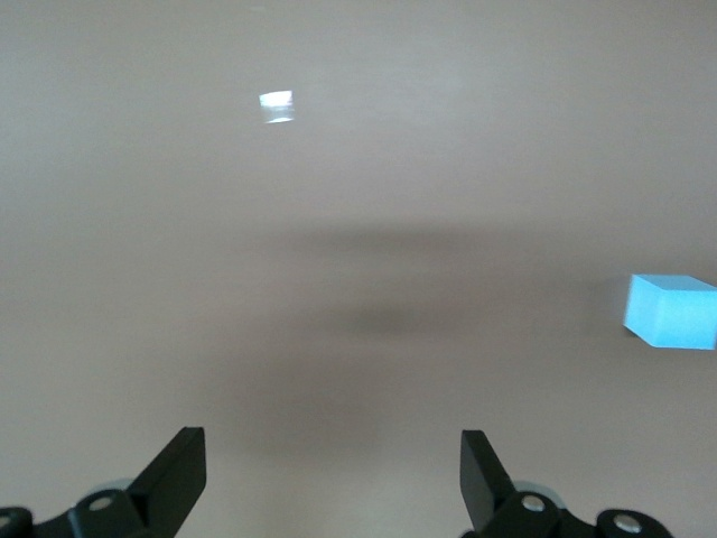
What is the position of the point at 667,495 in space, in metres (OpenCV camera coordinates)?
(0.396, 0.288, 0.559)

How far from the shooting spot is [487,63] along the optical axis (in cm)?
42.8

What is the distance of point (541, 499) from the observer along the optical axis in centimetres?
10.4

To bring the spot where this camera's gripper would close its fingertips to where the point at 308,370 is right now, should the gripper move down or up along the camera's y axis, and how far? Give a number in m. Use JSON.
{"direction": "down", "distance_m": 0.058}

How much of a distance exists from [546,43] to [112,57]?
44.2 cm

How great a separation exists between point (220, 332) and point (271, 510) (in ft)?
0.92

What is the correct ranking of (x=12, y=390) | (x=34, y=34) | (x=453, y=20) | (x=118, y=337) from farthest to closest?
(x=12, y=390) > (x=118, y=337) > (x=34, y=34) > (x=453, y=20)

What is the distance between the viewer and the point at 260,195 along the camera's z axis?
48.3 cm

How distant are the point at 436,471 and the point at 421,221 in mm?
335

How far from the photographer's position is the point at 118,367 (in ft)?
1.84

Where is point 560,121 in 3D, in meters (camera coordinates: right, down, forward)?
(0.202, -0.155, 0.438)

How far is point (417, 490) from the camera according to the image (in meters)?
0.58

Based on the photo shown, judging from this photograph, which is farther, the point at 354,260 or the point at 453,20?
the point at 354,260

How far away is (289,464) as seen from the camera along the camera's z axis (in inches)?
23.10

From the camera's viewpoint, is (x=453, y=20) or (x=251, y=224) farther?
(x=251, y=224)

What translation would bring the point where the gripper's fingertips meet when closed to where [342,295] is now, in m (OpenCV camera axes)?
(-0.013, -0.037, 0.346)

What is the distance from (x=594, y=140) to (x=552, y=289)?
0.537 feet

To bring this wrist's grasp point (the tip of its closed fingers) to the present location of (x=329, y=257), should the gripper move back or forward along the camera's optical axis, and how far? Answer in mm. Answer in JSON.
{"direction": "forward", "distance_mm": 334}

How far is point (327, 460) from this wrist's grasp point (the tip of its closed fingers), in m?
0.46

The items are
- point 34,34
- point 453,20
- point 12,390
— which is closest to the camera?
point 453,20

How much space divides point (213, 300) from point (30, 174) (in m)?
0.25

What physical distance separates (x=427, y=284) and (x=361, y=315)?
3.40 inches

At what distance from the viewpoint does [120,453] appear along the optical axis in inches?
23.76

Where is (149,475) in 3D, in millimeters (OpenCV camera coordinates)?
(-58, 55, 117)

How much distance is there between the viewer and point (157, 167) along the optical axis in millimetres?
482

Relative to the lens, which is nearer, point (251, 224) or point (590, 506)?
point (251, 224)

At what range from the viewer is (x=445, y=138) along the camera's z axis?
0.45 meters
